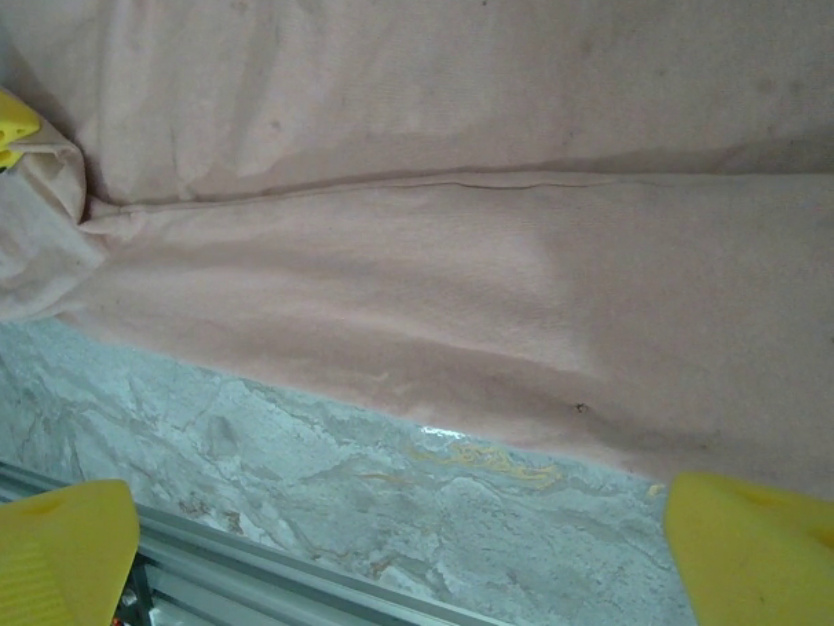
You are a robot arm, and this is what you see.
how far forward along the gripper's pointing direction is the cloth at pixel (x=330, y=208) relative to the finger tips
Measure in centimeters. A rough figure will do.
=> About 19 centimeters.
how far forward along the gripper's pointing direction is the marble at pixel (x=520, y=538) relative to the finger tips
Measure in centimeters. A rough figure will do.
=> About 10 centimeters.
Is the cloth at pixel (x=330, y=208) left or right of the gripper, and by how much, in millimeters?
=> Left 32 millimeters.
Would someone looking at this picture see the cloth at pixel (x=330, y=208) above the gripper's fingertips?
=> Yes.
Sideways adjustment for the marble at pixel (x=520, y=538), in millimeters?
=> Right 56 millimeters.
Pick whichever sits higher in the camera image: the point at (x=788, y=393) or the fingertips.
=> The point at (x=788, y=393).
